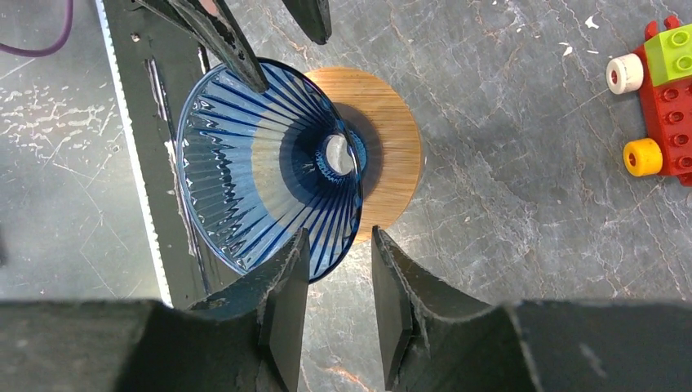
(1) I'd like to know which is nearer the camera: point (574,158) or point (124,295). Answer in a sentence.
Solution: The closer one is point (574,158).
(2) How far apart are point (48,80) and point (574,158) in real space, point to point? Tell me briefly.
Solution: Close to 60.5cm.
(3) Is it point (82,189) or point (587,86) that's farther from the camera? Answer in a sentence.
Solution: That's point (82,189).
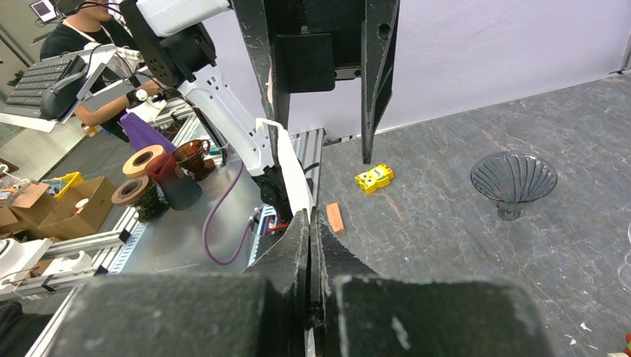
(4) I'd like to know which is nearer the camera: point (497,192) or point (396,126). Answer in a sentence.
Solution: The closer one is point (497,192).
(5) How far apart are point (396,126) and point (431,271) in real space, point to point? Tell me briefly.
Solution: Close to 48.5cm.
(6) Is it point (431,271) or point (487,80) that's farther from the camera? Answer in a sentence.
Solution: That's point (487,80).
